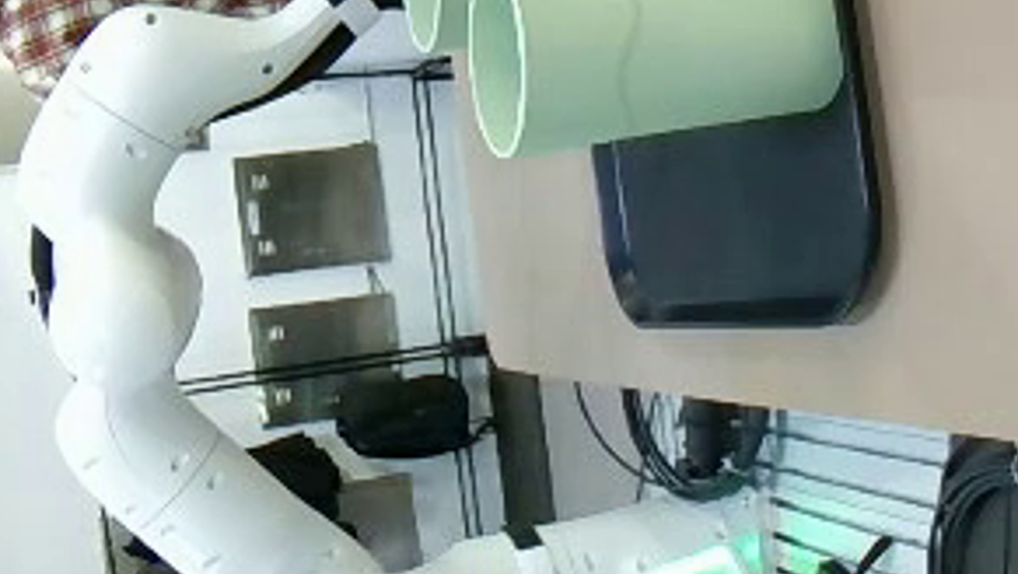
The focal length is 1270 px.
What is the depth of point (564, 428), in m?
3.97
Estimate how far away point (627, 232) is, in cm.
85.0
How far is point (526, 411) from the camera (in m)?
4.36
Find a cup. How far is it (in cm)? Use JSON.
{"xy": [585, 57], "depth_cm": 51.2}
